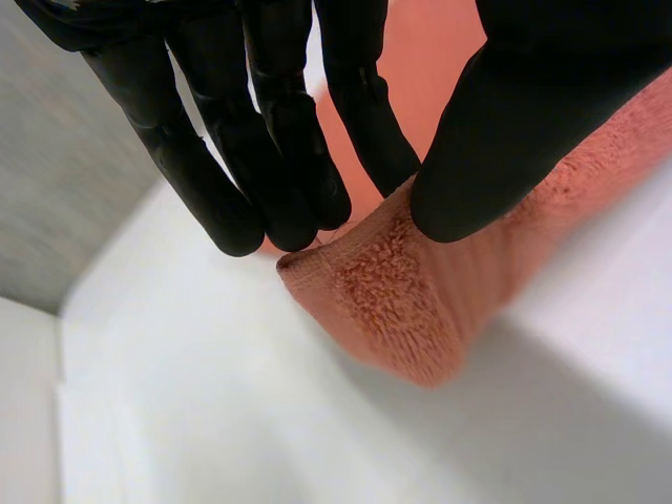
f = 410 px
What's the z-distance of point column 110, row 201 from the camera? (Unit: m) 0.587 m
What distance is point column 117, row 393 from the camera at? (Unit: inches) 16.3 in
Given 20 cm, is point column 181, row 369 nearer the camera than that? No
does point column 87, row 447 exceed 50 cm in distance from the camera No
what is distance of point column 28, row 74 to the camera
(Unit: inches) 18.6 in
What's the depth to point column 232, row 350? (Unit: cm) 34.8 cm
